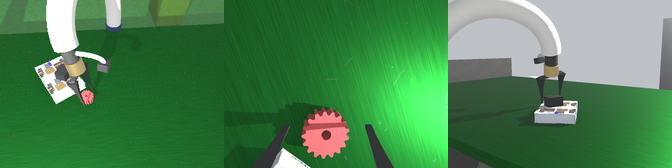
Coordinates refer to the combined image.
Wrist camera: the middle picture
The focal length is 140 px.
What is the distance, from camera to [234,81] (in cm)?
15.0

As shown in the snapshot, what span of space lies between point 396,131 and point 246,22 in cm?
22.0

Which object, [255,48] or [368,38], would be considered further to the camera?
[368,38]

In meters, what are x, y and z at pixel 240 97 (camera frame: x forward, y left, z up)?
(0.152, 0.102, -0.014)

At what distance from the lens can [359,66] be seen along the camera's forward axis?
174 millimetres

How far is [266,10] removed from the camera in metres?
0.15

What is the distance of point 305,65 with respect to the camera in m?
0.16

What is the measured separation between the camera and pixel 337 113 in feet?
0.53

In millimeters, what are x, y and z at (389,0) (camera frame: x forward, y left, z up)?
(176, -66, 103)

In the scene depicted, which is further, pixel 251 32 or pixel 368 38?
pixel 368 38

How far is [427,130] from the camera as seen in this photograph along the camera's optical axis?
197 mm

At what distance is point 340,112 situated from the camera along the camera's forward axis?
0.568ft

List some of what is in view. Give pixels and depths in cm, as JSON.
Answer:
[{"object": "gear", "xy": [327, 138], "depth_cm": 15.2}]

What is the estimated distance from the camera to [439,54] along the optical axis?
0.635 ft

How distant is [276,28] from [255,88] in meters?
0.07

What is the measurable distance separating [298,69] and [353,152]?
0.12m

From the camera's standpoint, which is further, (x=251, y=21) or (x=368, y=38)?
(x=368, y=38)

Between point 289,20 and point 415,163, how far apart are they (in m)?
0.24
